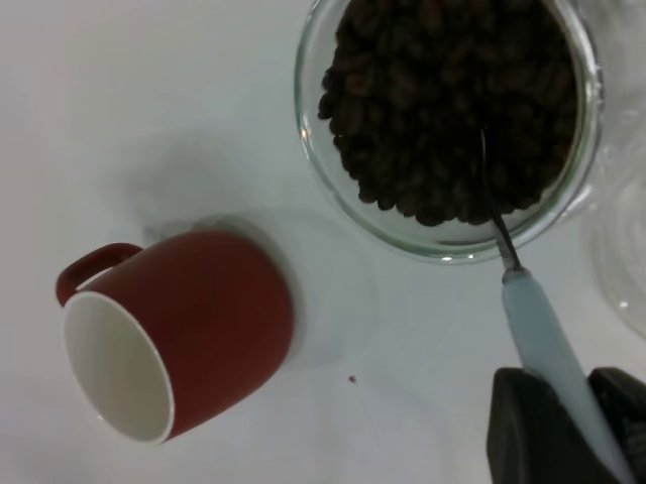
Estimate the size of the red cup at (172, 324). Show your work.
Actual size ≈ 11.3 cm
Edge pixels: (74, 373), (278, 272)
Apparent size = √((278 − 74)² + (373 − 272)²) = 228 px
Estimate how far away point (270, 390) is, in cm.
36.5
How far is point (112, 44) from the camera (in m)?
0.348
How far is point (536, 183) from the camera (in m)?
0.175
